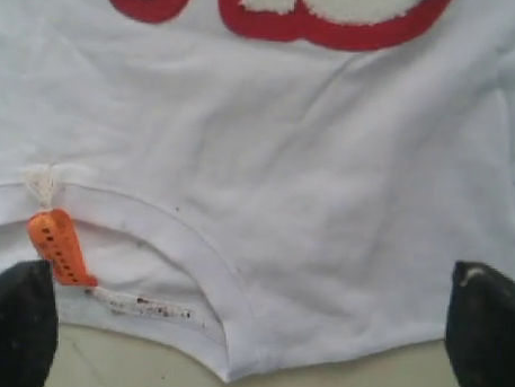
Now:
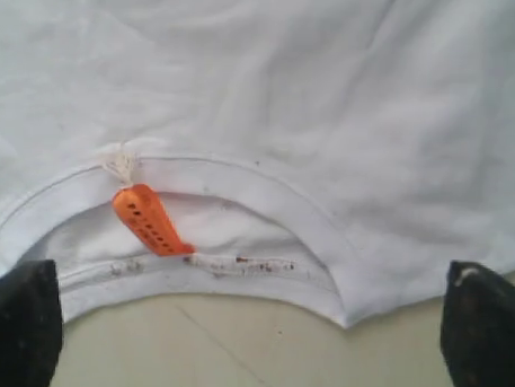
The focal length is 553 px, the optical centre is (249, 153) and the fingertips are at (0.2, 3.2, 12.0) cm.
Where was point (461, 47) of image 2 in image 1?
[377, 139]
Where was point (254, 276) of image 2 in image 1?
[150, 319]
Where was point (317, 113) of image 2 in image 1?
[242, 172]
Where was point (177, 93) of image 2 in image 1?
[114, 127]
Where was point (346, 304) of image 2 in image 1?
[232, 359]
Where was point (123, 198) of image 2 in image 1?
[40, 221]
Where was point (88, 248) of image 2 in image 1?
out of view
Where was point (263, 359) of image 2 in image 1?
out of view
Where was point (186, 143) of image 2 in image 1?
[113, 177]
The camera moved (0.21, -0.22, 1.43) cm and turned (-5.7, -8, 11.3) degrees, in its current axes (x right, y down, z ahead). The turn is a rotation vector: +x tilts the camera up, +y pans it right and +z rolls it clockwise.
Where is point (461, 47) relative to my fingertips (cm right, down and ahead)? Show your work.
Same point in image 1: (377, 139)
Lens distortion: small
Corrected for the turn = (377, 139) rotated by (5.7, 8, -11.3) degrees = (452, 48)
Disparity in x = 452 - 461 = -9 px, too small to triangulate
Depth: about 22.6 cm
Right of the camera = (x - centre x) * depth / focal length = (461 - 249) * 22.6 / 553 = 8.7 cm
Down from the camera = (y - centre y) * depth / focal length = (47 - 153) * 22.6 / 553 = -4.3 cm
Offset = (right, down, depth) - fingertips = (8.7, -4.3, 22.6) - (0.2, 3.2, 12.0) = (8.5, -7.5, 10.6) cm
If I closed now, would that point be between the fingertips? no
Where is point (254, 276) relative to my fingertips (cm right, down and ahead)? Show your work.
Same point in image 1: (150, 319)
Lens distortion: small
Corrected for the turn = (150, 319) rotated by (5.7, 8, -11.3) degrees = (257, 267)
Disparity in y = 267 - 276 = -9 px, too small to triangulate
Depth: about 27.5 cm
Right of the camera = (x - centre x) * depth / focal length = (254 - 249) * 27.5 / 553 = 0.2 cm
Down from the camera = (y - centre y) * depth / focal length = (276 - 153) * 27.5 / 553 = 6.1 cm
Offset = (right, down, depth) - fingertips = (0.2, 6.1, 27.5) - (0.2, 3.2, 12.0) = (0.0, 2.9, 15.5) cm
If I closed now, would that point be between the fingertips? no
